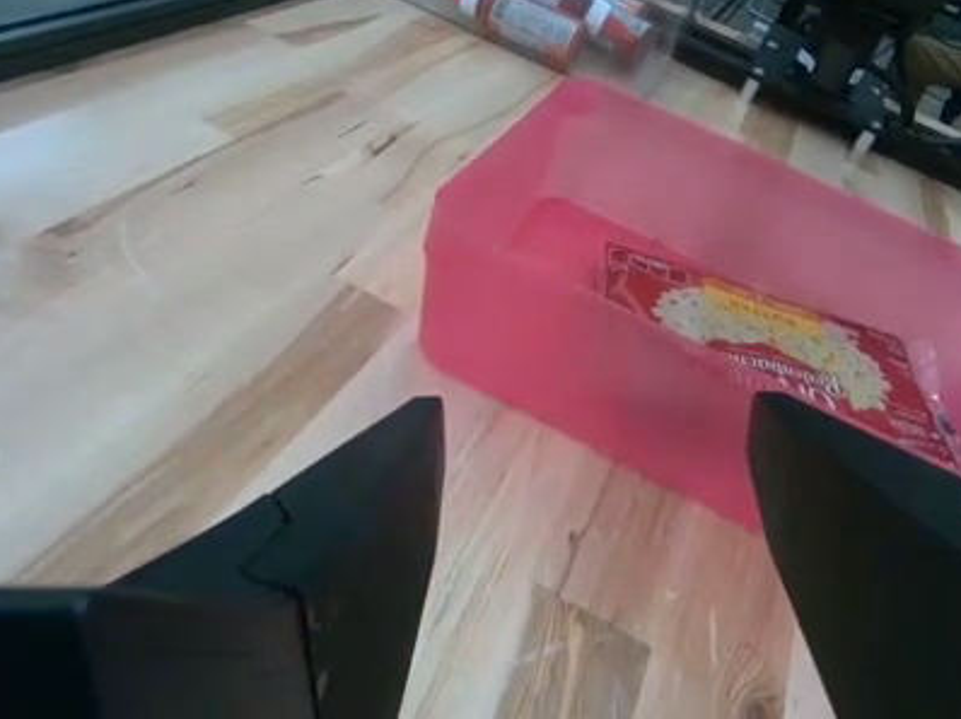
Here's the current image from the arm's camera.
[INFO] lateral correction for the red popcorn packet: Right: 117 millimeters.
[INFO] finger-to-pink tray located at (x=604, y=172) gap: 326 millimeters.
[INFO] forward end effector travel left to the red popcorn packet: 234 millimeters.
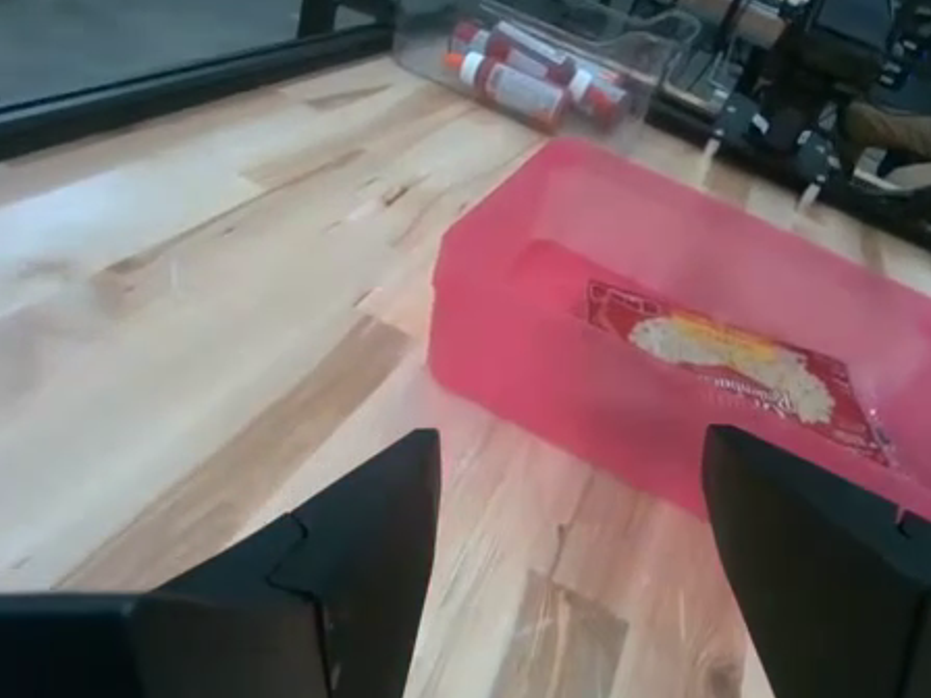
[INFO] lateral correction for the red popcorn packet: Right: 136 millimeters.
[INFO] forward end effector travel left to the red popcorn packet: 239 millimeters.
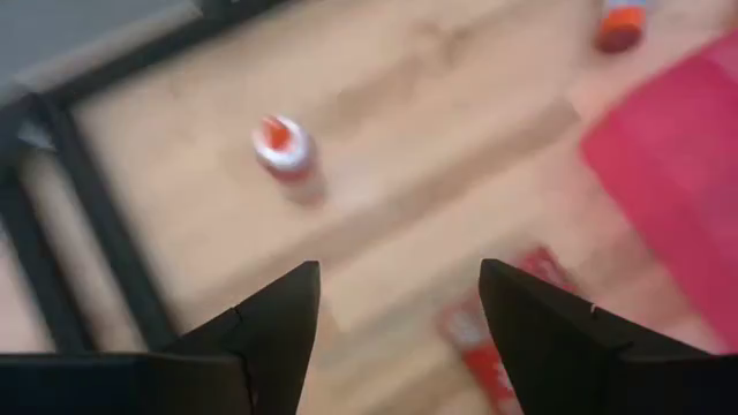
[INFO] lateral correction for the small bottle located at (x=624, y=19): Right: 202 millimeters.
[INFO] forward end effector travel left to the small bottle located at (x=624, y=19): 252 millimeters.
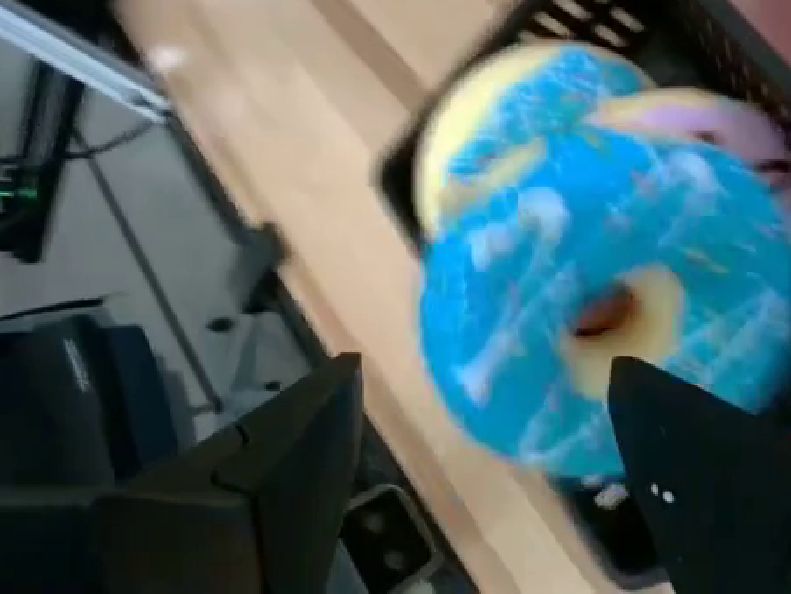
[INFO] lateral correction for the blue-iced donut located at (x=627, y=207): Right: 25 millimeters.
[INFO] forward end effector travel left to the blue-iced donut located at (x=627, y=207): 8 millimeters.
